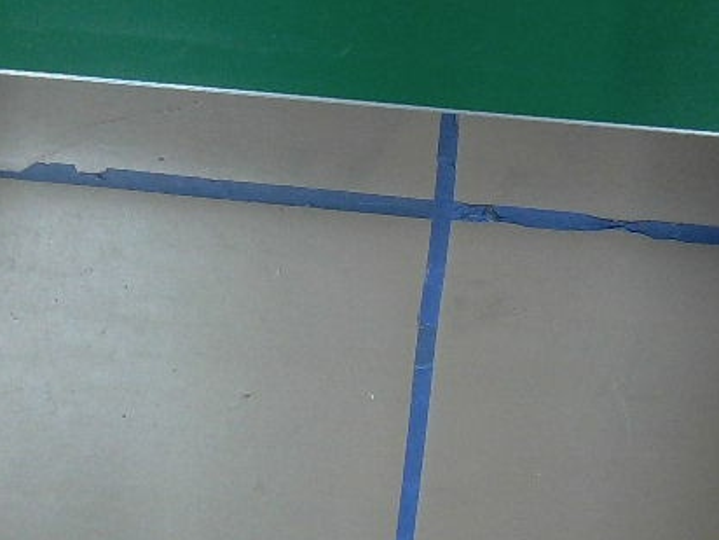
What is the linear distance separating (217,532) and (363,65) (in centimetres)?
26.9

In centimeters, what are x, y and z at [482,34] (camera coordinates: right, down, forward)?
(5.2, -9.9, 34.0)

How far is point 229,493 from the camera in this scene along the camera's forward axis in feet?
1.474

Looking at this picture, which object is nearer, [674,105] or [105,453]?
[674,105]

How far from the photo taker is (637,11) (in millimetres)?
338

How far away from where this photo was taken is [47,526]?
0.453 m

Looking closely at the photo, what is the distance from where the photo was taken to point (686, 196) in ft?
1.381

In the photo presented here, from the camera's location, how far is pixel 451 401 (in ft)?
1.442

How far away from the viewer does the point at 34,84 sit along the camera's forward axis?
416mm

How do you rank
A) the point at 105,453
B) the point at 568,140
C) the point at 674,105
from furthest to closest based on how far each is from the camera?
the point at 105,453 > the point at 568,140 > the point at 674,105

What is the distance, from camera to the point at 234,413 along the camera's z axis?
17.41 inches

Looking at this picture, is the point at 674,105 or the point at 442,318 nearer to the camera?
the point at 674,105

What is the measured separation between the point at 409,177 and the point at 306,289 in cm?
8.0

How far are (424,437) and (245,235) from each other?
147 mm

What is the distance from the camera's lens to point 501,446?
0.443m

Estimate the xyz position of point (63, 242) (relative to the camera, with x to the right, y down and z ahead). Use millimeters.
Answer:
(-155, -15, 429)

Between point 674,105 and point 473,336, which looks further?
point 473,336

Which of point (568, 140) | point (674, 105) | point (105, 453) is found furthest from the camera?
point (105, 453)

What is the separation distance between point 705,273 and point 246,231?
0.800ft

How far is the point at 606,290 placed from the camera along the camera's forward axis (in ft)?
1.409

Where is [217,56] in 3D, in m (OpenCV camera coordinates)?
(-0.060, -0.089, 0.343)

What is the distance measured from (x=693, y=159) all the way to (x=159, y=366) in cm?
30.2

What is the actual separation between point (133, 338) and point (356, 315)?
0.120 metres
